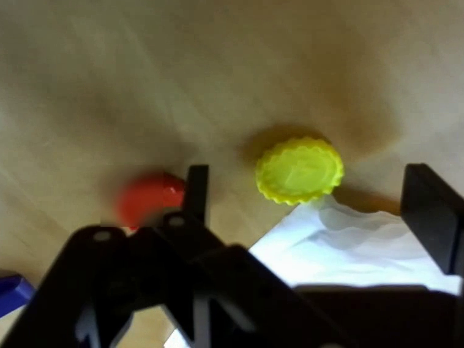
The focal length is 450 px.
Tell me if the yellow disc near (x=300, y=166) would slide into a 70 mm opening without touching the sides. yes
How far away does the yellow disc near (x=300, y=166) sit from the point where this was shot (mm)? approximately 163 mm
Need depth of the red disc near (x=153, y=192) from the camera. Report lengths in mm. approximately 168 mm
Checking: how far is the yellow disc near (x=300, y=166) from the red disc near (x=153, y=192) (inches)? approximately 2.2 in
